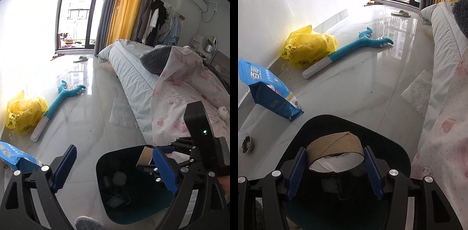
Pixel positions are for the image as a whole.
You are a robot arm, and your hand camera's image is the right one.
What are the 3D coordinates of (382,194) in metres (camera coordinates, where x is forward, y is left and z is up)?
(0.065, -0.020, -0.048)

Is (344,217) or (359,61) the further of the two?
(359,61)

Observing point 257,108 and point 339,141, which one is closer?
point 339,141

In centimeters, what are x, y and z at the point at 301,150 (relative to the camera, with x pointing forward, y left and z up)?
(10.4, 4.7, -3.2)

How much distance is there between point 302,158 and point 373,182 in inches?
2.48

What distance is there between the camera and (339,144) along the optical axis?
0.343 feet

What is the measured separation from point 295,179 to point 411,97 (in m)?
0.606

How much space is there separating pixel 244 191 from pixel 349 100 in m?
0.553

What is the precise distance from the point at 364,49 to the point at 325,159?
30.66 inches

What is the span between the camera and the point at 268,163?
0.464 meters

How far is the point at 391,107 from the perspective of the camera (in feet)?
1.813

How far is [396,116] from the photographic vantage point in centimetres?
53.1

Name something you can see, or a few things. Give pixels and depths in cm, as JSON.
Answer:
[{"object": "cardboard tube", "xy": [335, 149], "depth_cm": 10.0}, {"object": "dark bin", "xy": [400, 156], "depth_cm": 19.9}]

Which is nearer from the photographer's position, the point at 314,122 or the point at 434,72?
the point at 314,122

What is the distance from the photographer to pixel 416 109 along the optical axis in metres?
0.536

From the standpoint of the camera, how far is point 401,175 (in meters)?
0.074

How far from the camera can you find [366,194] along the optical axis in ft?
1.268

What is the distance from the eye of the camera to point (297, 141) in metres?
0.220
